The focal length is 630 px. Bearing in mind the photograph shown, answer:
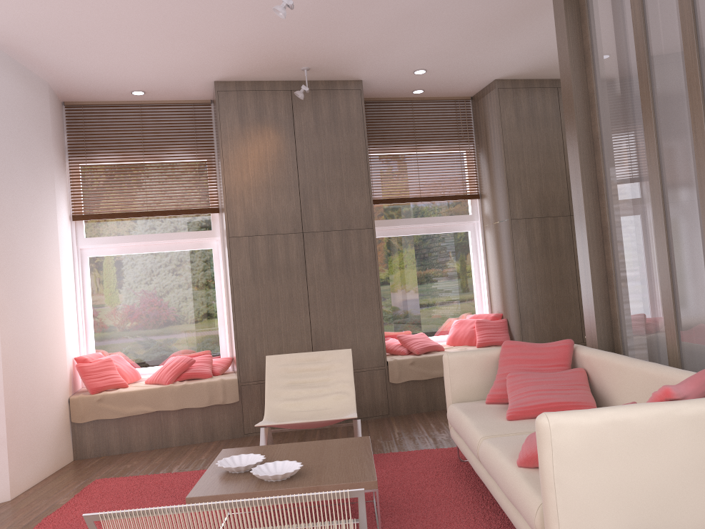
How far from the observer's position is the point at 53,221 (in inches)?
210

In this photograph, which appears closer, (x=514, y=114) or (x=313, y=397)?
(x=313, y=397)

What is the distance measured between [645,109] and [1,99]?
4367mm

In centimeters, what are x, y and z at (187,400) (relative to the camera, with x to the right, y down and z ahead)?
(-145, 119, 556)

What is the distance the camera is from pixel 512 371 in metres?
4.04

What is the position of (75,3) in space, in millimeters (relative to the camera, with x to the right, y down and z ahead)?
(-1805, -1696, 4117)

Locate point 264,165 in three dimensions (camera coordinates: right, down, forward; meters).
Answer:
(-0.81, -0.92, 5.86)

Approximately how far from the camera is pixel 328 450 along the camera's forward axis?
134 inches

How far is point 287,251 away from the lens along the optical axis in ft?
19.2

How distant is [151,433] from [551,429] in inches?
166

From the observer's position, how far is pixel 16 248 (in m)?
4.69

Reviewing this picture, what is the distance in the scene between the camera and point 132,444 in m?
5.46

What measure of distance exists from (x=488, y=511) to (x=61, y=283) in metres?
3.97

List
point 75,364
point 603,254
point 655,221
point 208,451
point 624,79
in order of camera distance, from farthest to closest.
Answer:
point 75,364 → point 208,451 → point 603,254 → point 624,79 → point 655,221

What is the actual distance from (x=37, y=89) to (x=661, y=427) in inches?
205

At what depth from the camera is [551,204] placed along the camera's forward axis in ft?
21.4

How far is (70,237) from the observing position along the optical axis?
5.93 metres

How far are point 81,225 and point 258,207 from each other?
175 cm

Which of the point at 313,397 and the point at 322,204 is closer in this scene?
the point at 313,397

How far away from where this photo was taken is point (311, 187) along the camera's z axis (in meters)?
5.95

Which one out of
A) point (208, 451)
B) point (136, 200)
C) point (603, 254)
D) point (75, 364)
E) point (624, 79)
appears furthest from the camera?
point (136, 200)

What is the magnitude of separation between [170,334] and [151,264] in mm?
725
